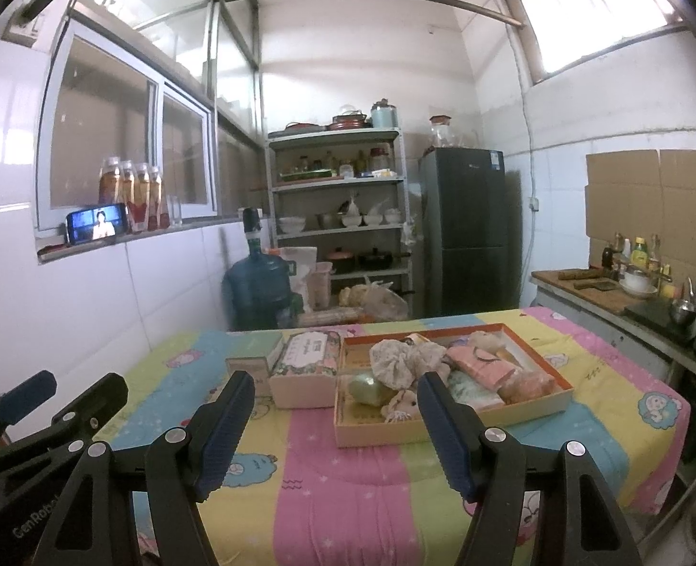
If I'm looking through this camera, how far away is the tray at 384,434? 27.9 centimetres
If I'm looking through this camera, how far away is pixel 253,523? 18.6 centimetres
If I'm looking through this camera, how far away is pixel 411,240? 208.8 centimetres
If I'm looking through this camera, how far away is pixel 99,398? 9.2 centimetres
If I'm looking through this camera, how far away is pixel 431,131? 229.3 centimetres
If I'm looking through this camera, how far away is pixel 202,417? 8.1 centimetres
